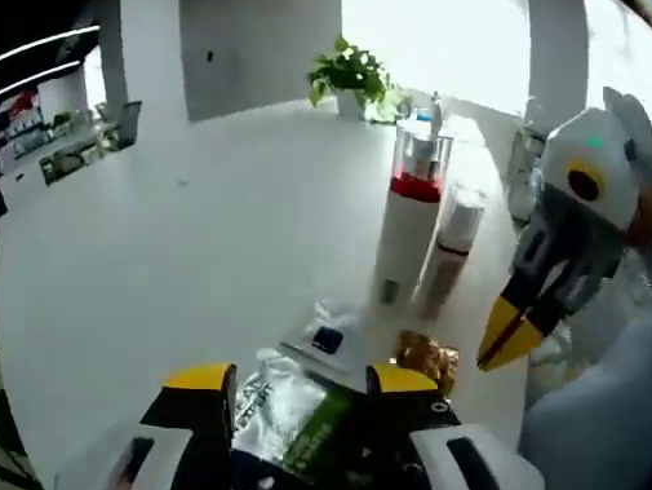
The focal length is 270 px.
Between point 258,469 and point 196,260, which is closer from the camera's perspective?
point 258,469

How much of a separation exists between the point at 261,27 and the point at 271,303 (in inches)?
122.63

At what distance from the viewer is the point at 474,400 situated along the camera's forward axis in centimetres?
17.1

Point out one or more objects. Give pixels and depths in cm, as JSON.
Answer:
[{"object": "white table", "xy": [177, 257], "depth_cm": 29.1}, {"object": "potted plant", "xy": [350, 70], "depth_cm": 101.3}, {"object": "smaller capped bottle", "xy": [456, 237], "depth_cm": 19.0}, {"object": "silver-green sachet", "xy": [291, 423], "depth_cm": 15.7}, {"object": "tall white bottle", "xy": [408, 212], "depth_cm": 18.4}]

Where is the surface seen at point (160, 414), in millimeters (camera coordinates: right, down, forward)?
(-46, 49, 57)

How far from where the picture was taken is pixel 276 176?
0.502 m

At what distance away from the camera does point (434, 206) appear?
0.581ft

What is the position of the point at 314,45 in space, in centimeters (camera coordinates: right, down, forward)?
(-6.1, -194.5, 217.0)

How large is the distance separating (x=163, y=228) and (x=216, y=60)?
10.624 feet

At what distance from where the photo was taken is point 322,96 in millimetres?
1169

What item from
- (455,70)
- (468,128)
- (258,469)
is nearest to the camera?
(258,469)

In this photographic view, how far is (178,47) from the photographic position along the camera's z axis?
2.022 meters

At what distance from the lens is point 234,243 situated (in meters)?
0.322

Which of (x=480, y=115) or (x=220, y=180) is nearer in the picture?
(x=220, y=180)

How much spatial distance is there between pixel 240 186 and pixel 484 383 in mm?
458

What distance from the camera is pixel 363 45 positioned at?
80.58 inches

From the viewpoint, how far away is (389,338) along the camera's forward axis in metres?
0.223

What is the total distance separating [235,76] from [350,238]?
312.8 cm
